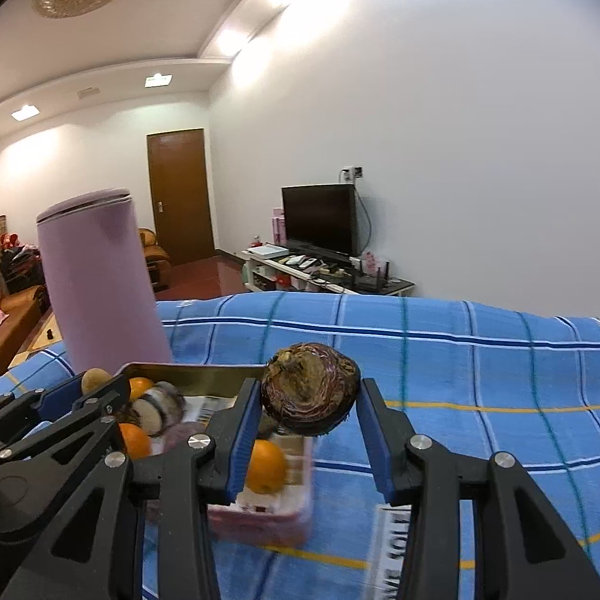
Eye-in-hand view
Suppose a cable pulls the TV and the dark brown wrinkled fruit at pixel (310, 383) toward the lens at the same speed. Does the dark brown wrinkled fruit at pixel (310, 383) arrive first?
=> yes
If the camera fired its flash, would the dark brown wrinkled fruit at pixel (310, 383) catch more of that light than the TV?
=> yes
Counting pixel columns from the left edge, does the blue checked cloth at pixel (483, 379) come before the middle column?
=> no
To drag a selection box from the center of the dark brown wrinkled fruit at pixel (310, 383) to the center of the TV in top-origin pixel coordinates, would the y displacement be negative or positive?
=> negative
